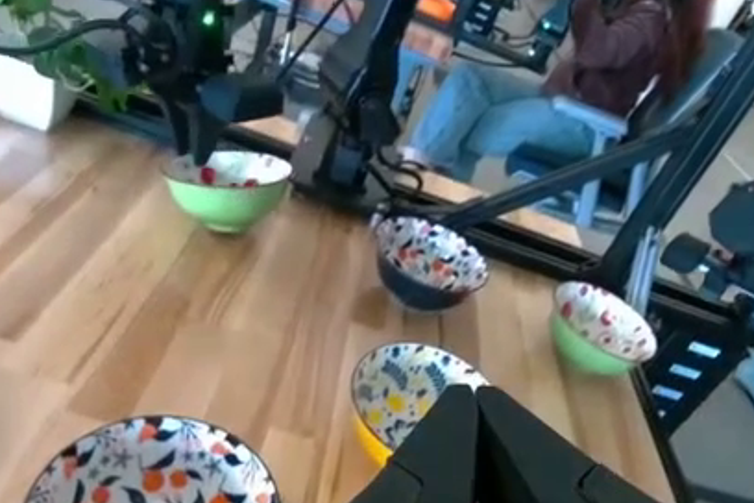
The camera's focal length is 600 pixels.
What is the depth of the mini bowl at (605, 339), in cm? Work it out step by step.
True size ~ 11.0 cm
Edges: (554, 310), (650, 358)
Size in the image = sqrt((650 - 554)**2 + (358 - 310)**2) = 107 px
Depth = focal length * true size / size in the image = 600 * 11.0 / 107 = 61.7 cm
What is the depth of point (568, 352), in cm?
62.5
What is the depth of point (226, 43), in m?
0.512
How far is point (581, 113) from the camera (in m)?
1.994
